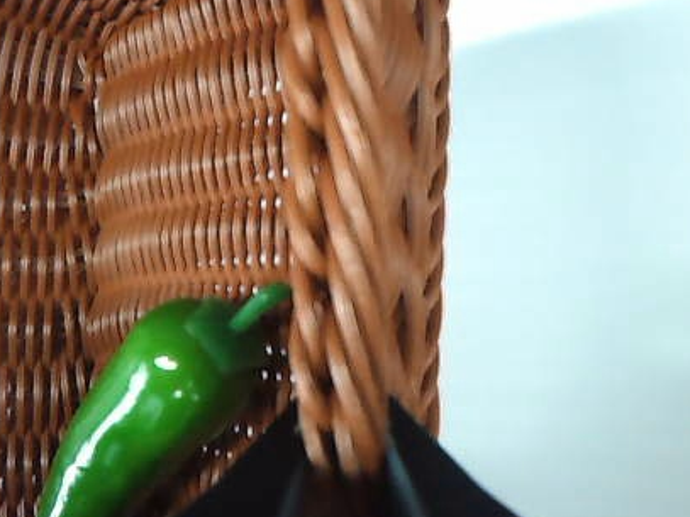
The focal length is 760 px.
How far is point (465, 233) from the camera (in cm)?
36.4
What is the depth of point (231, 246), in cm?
19.8
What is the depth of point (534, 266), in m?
0.34
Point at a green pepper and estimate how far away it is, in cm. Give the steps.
Position in the image: (141, 421)
Opposite edges: (98, 376), (197, 450)
Apparent size = sqrt((197 - 98)^2 + (450 - 376)^2) = 124 px
Physical size ≈ 3.1 cm
Distance from the camera = focal length * physical size / apparent size = 760 * 3.1 / 124 = 19.0 cm
